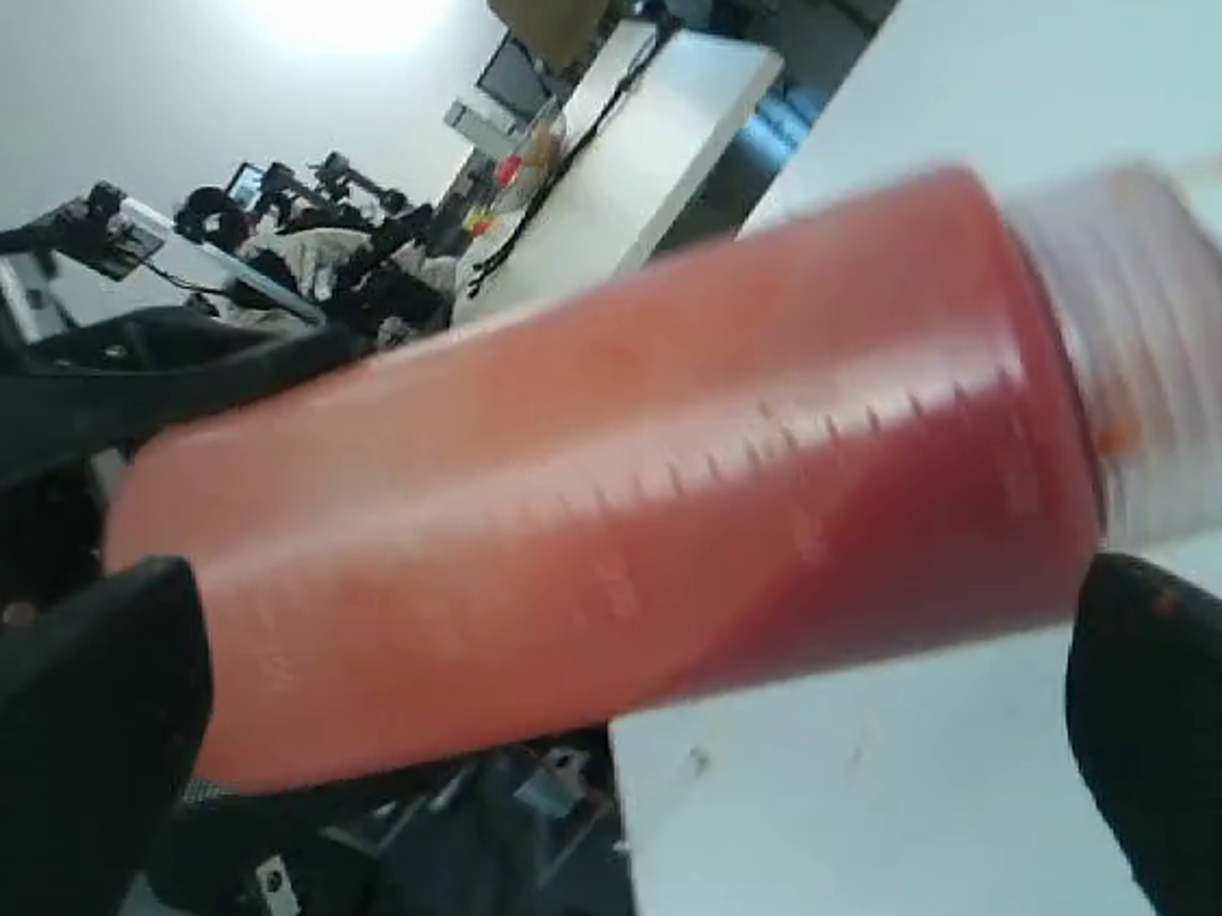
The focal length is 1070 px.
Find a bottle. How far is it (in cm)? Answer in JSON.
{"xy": [854, 433], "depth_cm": 13.5}
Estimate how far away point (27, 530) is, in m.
0.22
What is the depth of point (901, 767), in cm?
42.3
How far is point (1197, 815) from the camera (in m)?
0.10
